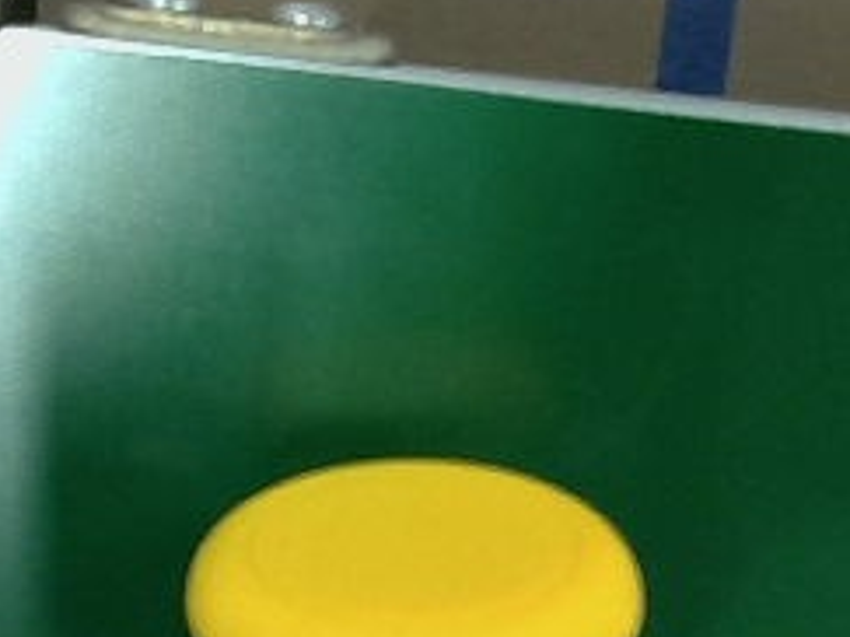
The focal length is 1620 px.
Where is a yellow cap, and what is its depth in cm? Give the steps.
Location: (407, 600)
Endpoints: (187, 603), (641, 603)
Size in the image = 641 - 187 = 454 px
Real size ≈ 4.1 cm
Distance = focal length × real size / size in the image = 1620 × 4.1 / 454 = 14.6 cm
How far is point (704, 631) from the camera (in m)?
0.171
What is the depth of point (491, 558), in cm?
14.9
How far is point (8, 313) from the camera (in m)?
0.166
